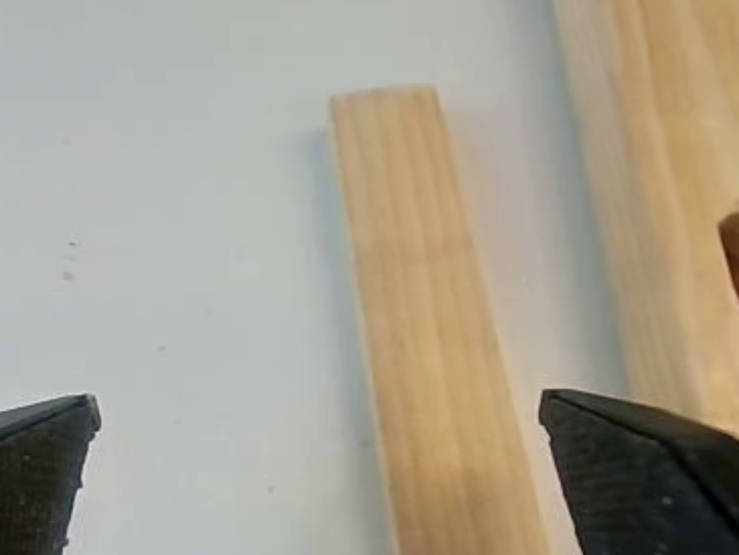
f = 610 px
Guess how far the surface at x=600, y=181 is from the lens.
=> Approx. 14.9 cm
Guess how far the surface at x=624, y=523 is from the lens.
=> Approx. 7.6 cm
Guess how far the surface at x=326, y=444 is from the lens.
=> Approx. 12.9 cm
Guess how far the surface at x=614, y=242 is from the lens.
=> Approx. 14.2 cm
